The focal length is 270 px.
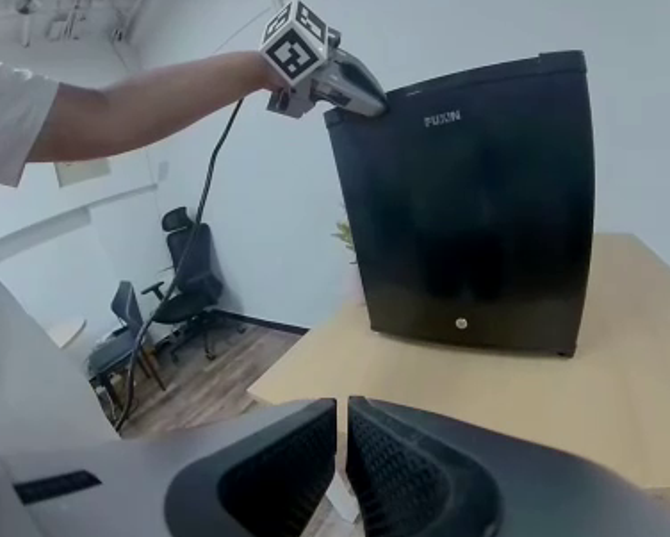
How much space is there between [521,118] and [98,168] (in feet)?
8.805

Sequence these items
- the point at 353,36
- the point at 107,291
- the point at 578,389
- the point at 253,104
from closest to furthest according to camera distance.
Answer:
the point at 578,389 → the point at 353,36 → the point at 253,104 → the point at 107,291

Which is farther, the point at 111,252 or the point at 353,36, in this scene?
the point at 111,252

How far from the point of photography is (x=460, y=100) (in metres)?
0.311

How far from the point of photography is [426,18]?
2.655 ft

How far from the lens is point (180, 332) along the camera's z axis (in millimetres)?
2316

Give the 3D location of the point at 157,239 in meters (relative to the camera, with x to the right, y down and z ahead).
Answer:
(-1.610, -0.253, 2.204)

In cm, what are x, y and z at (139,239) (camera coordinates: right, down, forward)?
(-171.1, -24.4, 207.8)

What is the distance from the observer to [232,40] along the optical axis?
1.262 metres

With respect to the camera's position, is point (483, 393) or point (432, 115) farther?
point (483, 393)

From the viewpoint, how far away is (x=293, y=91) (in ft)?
1.121

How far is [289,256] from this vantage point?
1.722 meters

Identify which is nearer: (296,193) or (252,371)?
(296,193)

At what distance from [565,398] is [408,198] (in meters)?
0.408

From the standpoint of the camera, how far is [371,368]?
1.688ft

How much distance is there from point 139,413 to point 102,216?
1.543 metres

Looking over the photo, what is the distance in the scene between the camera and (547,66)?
234 millimetres

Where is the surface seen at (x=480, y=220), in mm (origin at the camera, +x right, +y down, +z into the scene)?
(216, -72, 368)

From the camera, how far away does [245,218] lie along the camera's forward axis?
5.895 feet

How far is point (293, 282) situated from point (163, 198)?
1524 millimetres

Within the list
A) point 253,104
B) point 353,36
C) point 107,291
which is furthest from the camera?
point 107,291

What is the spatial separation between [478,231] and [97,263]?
2.588 metres

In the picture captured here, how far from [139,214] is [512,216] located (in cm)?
263.5
